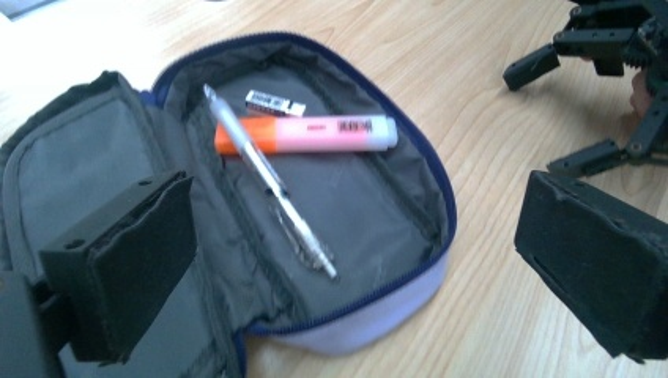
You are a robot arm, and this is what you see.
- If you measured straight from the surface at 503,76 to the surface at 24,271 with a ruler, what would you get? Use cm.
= 34.9
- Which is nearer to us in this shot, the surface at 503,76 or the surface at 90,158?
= surface at 90,158
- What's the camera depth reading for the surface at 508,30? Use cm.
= 34.7
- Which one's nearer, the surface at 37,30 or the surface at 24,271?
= surface at 24,271
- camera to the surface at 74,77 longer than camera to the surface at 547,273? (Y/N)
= Y.
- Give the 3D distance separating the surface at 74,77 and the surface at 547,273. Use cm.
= 34.2
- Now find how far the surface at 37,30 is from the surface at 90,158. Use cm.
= 20.0
